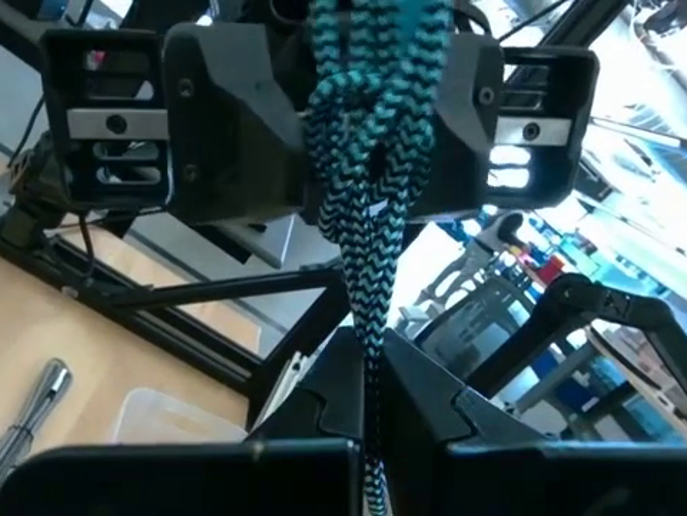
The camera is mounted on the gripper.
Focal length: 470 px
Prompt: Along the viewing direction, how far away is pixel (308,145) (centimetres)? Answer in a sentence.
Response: Pixel (308,145) is at a depth of 9.7 centimetres.

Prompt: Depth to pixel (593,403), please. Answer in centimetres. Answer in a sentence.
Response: Pixel (593,403) is at a depth of 344.1 centimetres.

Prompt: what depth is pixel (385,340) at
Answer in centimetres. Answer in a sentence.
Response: In camera coordinates, pixel (385,340) has a depth of 9.6 centimetres.

